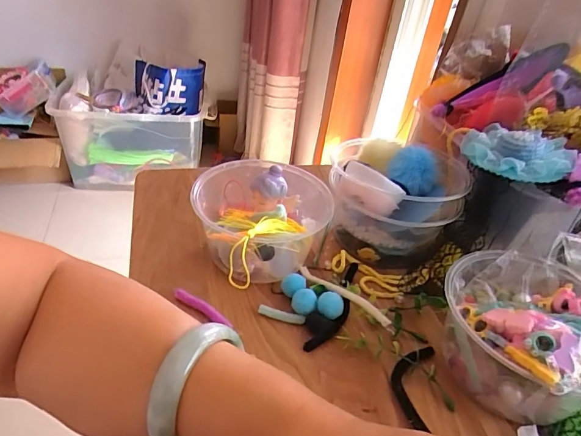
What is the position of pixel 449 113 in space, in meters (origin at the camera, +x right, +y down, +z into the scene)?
(0.147, -0.097, 0.404)

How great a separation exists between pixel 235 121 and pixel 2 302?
1.558 m

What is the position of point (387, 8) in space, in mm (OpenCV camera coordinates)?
(264, -574, 1176)

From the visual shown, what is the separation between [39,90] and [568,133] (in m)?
1.514

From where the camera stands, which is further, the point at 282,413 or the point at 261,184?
the point at 261,184

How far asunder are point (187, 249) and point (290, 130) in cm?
110.5

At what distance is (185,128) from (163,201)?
1082mm

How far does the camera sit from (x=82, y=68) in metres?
1.526

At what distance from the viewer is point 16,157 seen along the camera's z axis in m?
1.394

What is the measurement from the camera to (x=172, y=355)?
0.682ft

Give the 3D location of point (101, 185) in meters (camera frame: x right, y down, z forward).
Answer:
(-0.712, -0.123, 1.537)

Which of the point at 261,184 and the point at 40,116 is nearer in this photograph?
the point at 261,184

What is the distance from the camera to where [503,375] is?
0.895 ft

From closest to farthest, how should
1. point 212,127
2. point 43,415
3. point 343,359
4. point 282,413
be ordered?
point 282,413 → point 343,359 → point 43,415 → point 212,127

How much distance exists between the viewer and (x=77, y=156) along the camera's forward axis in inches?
57.66

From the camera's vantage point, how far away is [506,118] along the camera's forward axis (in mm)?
385

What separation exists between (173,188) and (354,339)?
0.789 ft

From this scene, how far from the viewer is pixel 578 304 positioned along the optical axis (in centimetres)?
27.9

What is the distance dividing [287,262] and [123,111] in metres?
1.259

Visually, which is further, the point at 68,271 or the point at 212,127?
the point at 212,127

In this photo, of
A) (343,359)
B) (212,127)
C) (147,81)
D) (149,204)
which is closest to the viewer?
(343,359)

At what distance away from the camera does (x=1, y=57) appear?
1.521 m

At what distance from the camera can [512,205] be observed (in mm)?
337
